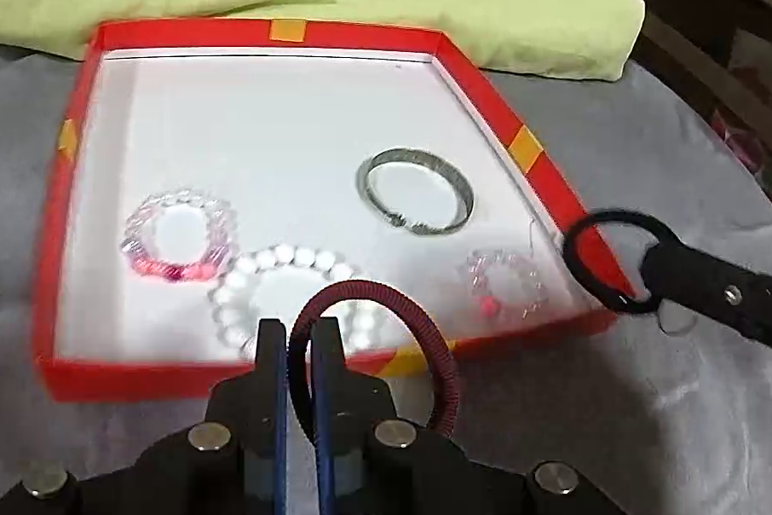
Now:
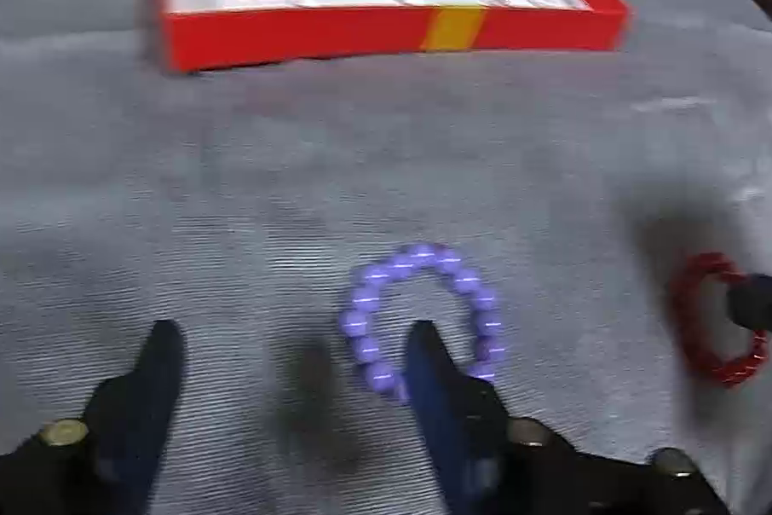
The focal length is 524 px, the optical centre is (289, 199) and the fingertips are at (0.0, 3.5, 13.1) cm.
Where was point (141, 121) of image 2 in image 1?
[14, 464]
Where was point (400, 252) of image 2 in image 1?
out of view
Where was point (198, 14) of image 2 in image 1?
[75, 363]
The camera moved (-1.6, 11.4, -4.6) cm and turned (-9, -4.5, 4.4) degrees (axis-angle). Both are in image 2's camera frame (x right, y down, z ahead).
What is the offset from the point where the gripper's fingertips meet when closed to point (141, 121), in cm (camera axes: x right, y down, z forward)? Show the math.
Same point in image 1: (14, 464)
Lens distortion: too large to triangulate
Depth by eye ≈ 21.7 cm
Right of the camera ≈ -6.3 cm
Down from the camera ≈ -3.3 cm
From the fingertips = (right, down, depth) - fingertips = (-6.3, -3.3, 21.7) - (0.0, 3.5, 13.1) = (-6.3, -6.8, 8.6) cm
Would the fingertips close on that exact spot? no
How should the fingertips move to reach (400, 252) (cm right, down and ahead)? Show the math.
Same point in image 1: out of view, so can't triangulate
Depth by eye ≈ 17.6 cm
Right of the camera = (x - centre x) · depth / focal length = (400 - 289) · 17.6 / 524 = 3.7 cm
Down from the camera = (y - centre y) · depth / focal length = (252 - 199) · 17.6 / 524 = 1.8 cm
From the fingertips = (right, down, depth) - fingertips = (3.7, 1.8, 17.6) - (0.0, 3.5, 13.1) = (3.7, -1.7, 4.5) cm
Would the fingertips close on that exact spot? no
